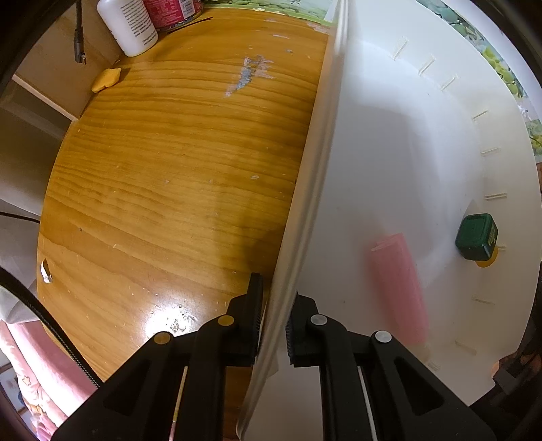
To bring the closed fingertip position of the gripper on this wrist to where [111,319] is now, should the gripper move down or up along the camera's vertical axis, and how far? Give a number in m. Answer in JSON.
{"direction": "down", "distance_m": 0.108}

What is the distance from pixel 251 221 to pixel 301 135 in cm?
13.6

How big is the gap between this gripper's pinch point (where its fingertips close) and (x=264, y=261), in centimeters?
12.4

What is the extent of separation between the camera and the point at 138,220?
24.4cm

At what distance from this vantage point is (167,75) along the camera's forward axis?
25.3cm

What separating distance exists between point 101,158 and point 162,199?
0.150 metres

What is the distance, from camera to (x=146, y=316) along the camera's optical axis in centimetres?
24.0

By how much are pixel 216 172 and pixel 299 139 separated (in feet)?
0.390

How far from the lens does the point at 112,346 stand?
23.1cm

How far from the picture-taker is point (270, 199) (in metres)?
0.258

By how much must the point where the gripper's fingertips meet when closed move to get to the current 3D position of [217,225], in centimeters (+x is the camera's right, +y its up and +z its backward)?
(-6.4, 3.7, -12.1)

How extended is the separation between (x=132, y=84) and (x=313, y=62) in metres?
0.323

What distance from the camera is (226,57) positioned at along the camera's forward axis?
0.260m

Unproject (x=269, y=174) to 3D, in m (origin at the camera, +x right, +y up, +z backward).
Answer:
(-0.001, 0.066, -0.258)

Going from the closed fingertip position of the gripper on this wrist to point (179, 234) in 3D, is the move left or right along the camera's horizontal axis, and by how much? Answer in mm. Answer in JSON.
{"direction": "left", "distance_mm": 114}

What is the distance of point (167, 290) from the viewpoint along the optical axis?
24.4 centimetres

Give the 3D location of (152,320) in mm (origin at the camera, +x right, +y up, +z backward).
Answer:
(-165, -131, -240)

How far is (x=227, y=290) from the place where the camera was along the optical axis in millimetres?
250

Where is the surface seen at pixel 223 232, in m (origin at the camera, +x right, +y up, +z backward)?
(-0.058, -0.006, -0.252)

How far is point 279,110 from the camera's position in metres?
0.262

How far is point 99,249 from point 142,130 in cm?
19.1

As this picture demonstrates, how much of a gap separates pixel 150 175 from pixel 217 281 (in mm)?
169
